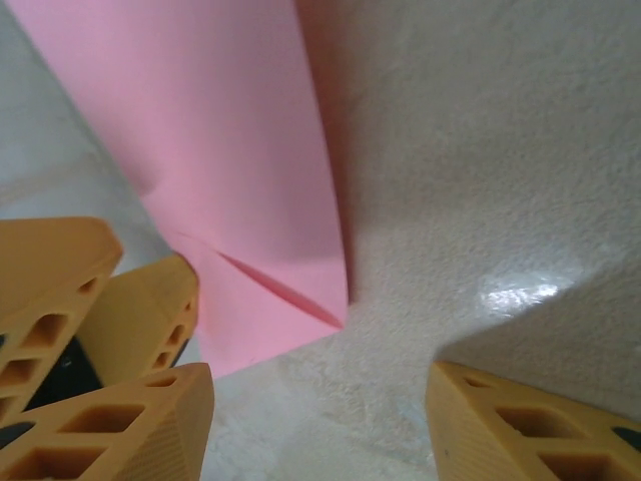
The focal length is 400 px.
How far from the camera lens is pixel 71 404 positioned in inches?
2.79

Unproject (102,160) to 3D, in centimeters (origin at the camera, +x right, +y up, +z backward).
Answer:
(-9.7, 3.5, -17.6)

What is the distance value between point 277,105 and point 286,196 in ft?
0.072

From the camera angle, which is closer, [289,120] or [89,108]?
[289,120]

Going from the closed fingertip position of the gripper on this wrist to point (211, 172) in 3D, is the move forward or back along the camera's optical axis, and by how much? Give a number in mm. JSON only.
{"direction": "forward", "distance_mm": 18}

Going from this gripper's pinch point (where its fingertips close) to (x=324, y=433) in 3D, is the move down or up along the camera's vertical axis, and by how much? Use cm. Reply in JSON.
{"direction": "down", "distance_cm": 4.3}

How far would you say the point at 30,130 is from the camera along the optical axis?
23.5 centimetres

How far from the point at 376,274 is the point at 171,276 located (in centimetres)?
10.3

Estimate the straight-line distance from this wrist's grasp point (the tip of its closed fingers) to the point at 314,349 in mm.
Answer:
32

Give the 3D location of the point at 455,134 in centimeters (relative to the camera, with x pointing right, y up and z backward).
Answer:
(2.2, 1.6, -6.2)

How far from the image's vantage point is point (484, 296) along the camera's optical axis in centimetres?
7.3

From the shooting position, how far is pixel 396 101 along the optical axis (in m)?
0.066

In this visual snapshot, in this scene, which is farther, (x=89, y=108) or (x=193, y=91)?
(x=89, y=108)

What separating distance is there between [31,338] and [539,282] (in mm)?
116

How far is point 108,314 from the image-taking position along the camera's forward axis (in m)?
0.152

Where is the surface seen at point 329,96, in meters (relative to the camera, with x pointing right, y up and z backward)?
(0.002, 0.027, -0.075)

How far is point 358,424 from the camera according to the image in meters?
0.131

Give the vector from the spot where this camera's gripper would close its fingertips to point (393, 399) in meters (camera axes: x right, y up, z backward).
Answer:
(0.020, -0.011, -0.016)

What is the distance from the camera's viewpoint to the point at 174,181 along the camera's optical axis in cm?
12.8

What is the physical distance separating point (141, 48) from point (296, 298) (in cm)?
8.0

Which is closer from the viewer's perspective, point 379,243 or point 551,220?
point 551,220

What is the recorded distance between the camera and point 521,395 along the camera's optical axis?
0.242ft

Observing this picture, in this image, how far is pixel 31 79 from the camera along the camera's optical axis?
188 millimetres

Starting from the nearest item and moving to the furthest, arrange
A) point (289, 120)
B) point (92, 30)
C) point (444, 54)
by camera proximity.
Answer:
point (444, 54), point (289, 120), point (92, 30)

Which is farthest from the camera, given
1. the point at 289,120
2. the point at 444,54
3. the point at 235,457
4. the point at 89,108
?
the point at 235,457

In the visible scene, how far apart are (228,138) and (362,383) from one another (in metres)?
0.079

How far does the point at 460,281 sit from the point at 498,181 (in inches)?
0.87
